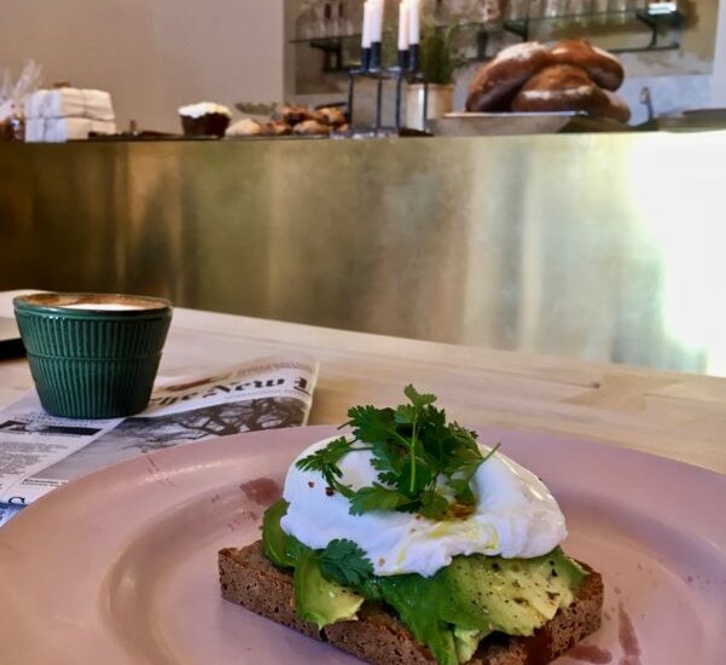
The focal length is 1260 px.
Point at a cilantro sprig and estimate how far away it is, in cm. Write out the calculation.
Position in the image: (405, 461)
Edge pixels: (298, 461), (480, 466)
Span in the image = sqrt((480 - 298)^2 + (466 - 461)^2) = 182 px
Real span ≈ 6.0 cm
Depth = focal length * real span / span in the image = 1260 * 6.0 / 182 = 41.5 cm
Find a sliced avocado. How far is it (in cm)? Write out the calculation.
Position in the image: (509, 591)
Edge pixels: (446, 599), (581, 579)
Span in the image = sqrt((581 - 446)^2 + (599 - 579)^2) = 136 px
Real span ≈ 4.3 cm
Depth = focal length * real span / span in the image = 1260 * 4.3 / 136 = 39.8 cm
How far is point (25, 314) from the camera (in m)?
0.581
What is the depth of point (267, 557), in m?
0.429
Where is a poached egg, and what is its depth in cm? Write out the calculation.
Position in the image: (420, 537)
Edge pixels: (288, 513), (563, 522)
Span in the image = sqrt((563 - 288)^2 + (522 - 513)^2) = 275 px
Real span ≈ 8.9 cm
Depth = focal length * real span / span in the image = 1260 * 8.9 / 275 = 40.8 cm
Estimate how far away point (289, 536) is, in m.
0.429
